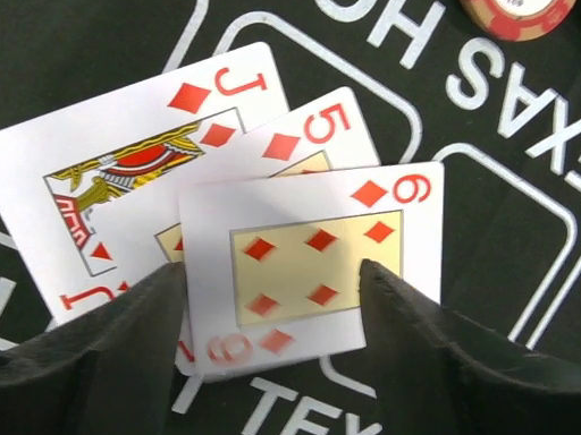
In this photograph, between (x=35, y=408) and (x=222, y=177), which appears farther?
(x=222, y=177)

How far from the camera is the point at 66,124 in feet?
0.434

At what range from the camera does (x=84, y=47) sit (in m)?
0.129

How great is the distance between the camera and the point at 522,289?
7.43 inches

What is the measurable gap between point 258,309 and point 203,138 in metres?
0.057

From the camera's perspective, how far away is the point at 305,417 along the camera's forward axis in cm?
17.6

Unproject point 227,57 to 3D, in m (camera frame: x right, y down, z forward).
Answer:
(-0.018, -0.046, 0.140)

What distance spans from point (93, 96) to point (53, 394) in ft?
0.309

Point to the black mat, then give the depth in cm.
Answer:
[8,24], 12.3 cm

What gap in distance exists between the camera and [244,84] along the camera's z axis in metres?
0.143

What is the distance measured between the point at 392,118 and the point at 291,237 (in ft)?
0.163

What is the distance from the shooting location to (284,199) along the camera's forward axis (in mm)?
153

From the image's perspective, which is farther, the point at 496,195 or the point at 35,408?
the point at 496,195

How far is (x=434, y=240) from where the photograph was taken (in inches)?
6.77

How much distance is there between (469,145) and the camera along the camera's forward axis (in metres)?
0.168

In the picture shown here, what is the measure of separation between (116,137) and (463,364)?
107 millimetres

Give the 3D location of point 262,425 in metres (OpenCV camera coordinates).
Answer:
(-0.010, 0.073, 0.173)

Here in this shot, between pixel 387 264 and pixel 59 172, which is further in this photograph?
pixel 387 264
